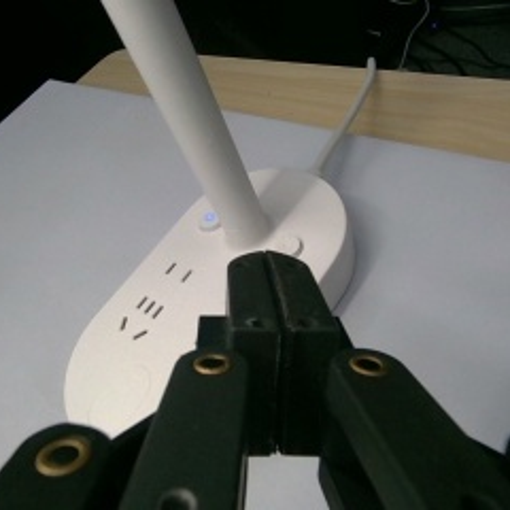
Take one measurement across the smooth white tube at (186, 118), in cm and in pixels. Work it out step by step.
Real size ~ 2.0 cm
Opposite edges: (170, 127), (215, 103)
Apparent size = sqrt((215 - 170)**2 + (127 - 103)**2) = 51 px
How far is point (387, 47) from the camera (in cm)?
136.6
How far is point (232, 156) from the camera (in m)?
0.20
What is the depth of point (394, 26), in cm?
135.9
